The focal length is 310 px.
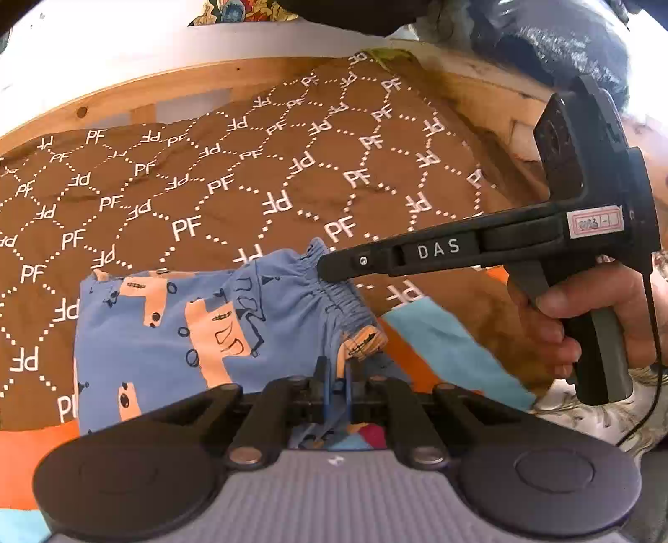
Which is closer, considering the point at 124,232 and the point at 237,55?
the point at 124,232

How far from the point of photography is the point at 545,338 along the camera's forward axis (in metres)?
0.140

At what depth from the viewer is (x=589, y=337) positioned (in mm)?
122

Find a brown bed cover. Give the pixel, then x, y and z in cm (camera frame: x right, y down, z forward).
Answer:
(249,188), at (-9.4, -9.4, 33.0)

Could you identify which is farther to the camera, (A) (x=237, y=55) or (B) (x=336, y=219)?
(A) (x=237, y=55)

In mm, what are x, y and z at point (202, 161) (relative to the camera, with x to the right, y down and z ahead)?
(-178, -150, 376)

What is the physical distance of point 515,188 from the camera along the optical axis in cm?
35.3

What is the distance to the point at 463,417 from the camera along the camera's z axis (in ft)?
0.235

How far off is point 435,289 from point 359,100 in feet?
1.072

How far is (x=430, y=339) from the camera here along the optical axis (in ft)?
0.737

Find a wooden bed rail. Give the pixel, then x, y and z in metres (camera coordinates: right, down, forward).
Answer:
(165, 91), at (-0.283, -0.308, 0.404)

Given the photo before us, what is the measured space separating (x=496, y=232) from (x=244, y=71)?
0.544 m

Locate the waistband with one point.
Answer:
(337, 292)

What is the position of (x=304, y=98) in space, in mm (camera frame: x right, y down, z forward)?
(-49, -285, 455)

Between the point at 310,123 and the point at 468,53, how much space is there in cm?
34.8

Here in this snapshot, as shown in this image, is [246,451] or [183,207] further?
[183,207]

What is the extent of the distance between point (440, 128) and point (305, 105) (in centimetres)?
20.8

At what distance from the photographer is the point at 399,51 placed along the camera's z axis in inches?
18.61

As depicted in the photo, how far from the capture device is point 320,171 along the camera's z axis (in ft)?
1.145

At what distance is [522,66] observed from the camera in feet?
1.126
